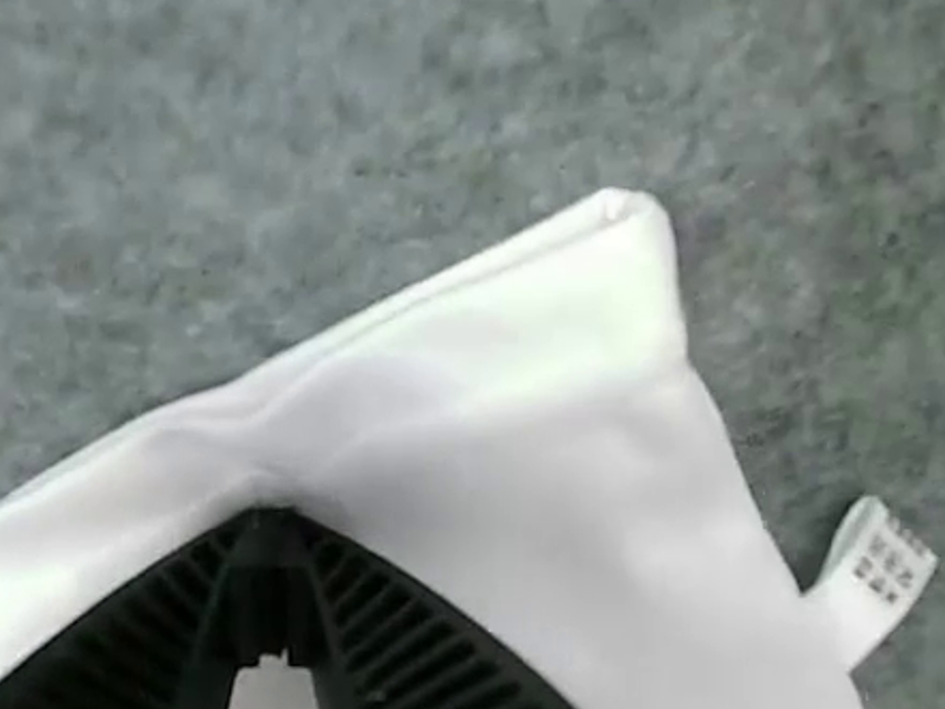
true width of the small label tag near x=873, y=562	14 mm
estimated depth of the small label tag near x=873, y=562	121 mm
